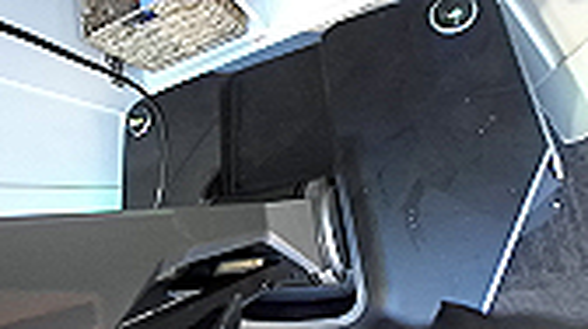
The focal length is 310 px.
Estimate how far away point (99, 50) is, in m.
0.743
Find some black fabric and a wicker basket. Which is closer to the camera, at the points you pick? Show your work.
Black fabric: pixel (278, 124), depth ≈ 50.9 cm
Wicker basket: pixel (155, 36), depth ≈ 68.3 cm
Comparison: 50.9 < 68.3
Answer: black fabric
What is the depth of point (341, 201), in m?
0.372
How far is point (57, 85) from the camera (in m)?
0.627
